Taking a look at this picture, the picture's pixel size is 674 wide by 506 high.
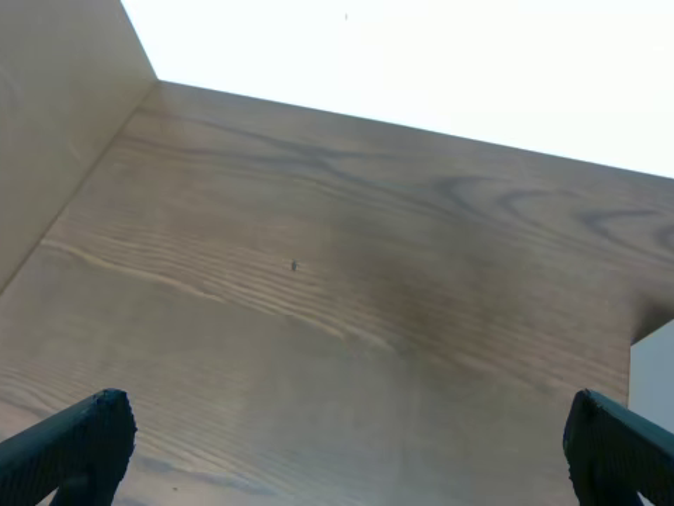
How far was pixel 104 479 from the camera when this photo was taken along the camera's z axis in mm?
88

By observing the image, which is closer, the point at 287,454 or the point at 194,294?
the point at 287,454

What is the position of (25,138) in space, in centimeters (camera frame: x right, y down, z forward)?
(-39.9, -14.7, 58.2)

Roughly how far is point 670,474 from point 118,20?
81.1 centimetres

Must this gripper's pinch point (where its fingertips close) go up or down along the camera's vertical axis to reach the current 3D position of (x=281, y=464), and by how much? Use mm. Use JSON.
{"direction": "down", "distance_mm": 190}

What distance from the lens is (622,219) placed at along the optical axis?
0.603 meters

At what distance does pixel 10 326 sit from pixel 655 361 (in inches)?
29.49

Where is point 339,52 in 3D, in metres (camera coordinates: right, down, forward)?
(0.003, -0.278, 0.631)

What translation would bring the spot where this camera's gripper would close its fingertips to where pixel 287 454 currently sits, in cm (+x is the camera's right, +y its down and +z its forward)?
(-5.3, 18.1, 39.0)

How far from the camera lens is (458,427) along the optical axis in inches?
19.23

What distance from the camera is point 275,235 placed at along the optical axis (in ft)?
2.043

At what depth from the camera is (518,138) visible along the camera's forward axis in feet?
2.166

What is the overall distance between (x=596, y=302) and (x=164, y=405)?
525 mm

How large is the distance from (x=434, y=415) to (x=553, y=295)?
21.1cm

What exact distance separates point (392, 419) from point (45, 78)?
1.985ft

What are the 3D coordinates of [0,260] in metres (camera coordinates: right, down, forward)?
(-0.438, 0.010, 0.592)

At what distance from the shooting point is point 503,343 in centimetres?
53.1

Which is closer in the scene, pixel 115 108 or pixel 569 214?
pixel 569 214

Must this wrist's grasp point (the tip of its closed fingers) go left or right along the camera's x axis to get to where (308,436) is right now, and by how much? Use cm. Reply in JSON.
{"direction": "left", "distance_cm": 3.1}

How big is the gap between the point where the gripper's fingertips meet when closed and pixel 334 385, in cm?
43.9

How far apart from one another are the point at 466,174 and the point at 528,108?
11.8 cm

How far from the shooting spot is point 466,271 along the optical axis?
1.900 ft

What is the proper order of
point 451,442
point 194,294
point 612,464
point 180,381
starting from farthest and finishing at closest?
point 194,294, point 180,381, point 451,442, point 612,464

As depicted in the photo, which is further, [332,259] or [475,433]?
[332,259]

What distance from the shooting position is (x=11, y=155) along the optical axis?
1.869 ft

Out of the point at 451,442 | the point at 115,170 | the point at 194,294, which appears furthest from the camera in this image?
the point at 115,170

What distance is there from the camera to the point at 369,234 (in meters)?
0.615
